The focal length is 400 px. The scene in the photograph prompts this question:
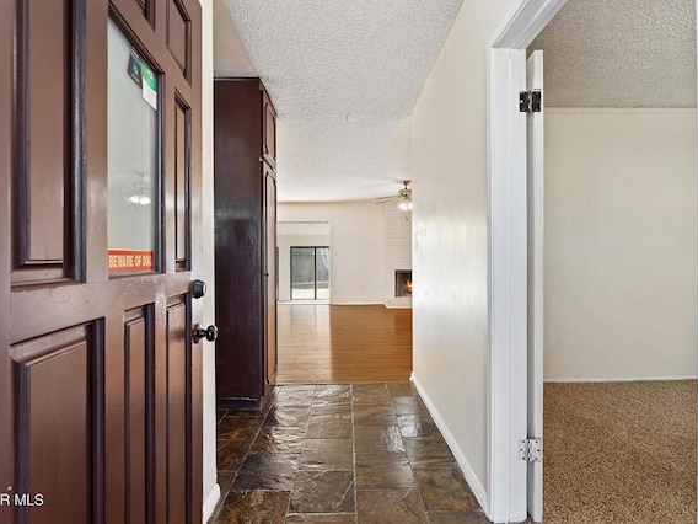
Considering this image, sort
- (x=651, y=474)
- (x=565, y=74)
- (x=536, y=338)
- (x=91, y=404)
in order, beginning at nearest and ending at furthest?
(x=91, y=404) → (x=536, y=338) → (x=651, y=474) → (x=565, y=74)

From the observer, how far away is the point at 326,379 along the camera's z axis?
144 inches

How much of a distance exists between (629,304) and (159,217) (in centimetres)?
387

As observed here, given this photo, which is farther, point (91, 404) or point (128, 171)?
point (128, 171)

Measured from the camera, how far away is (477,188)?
1.85 metres

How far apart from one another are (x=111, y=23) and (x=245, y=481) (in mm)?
1955

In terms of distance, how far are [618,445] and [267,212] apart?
9.25 ft

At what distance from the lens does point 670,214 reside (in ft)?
11.5

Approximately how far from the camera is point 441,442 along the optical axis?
2404mm

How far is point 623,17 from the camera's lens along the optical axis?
2.22 m

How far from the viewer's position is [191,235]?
4.10 ft

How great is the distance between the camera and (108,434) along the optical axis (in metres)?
0.76

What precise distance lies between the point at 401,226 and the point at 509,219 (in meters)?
7.73

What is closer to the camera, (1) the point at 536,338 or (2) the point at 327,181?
(1) the point at 536,338

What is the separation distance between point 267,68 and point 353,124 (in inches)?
53.6

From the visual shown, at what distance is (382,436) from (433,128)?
2.08 meters

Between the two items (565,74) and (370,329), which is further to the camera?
(370,329)

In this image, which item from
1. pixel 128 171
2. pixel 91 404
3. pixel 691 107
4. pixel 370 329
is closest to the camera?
pixel 91 404

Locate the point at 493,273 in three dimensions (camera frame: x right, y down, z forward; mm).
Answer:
(598, 48, 1660)

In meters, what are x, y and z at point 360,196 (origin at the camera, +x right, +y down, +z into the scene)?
(0.25, -1.42, 8.64)

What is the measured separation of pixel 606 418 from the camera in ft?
8.85

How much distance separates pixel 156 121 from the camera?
1.02 metres

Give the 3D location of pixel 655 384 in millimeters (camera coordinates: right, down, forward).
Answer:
(2602, 1038, 3404)
